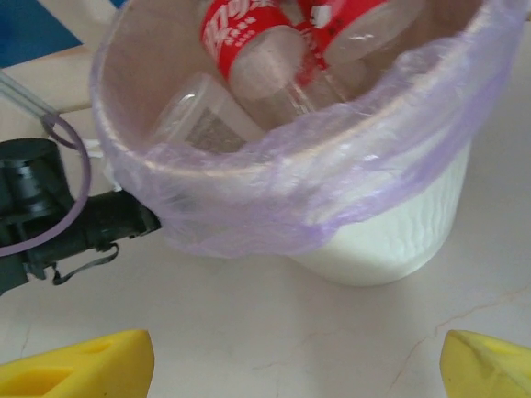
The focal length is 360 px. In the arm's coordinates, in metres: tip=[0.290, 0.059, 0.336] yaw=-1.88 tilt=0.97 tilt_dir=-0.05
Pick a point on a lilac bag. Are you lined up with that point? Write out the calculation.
Lilac bag: pixel (303, 203)
Spot straight below the gripper: (406, 384)
Error right in the picture ≈ -0.011 m
Error up in the picture ≈ 0.065 m
Picture right, in the arm's axes = (cos(yaw), sin(yaw)) = (cos(-1.88), sin(-1.88)) = (-0.304, -0.953)
Picture up, in the arm's axes = (-sin(yaw), cos(yaw)) = (0.953, -0.304)
Move = error right · picture right + error up · picture up = -0.011 · (-0.304, -0.953) + 0.065 · (0.953, -0.304) = (0.065, -0.009) m
Goal = tip + move = (0.290, 0.059) + (0.065, -0.009) = (0.355, 0.050) m
Distance to move = √(0.065² + (-0.009)²) = 0.066 m
Lined up (within 0.02 m)? 0.066 ≥ 0.02, so no
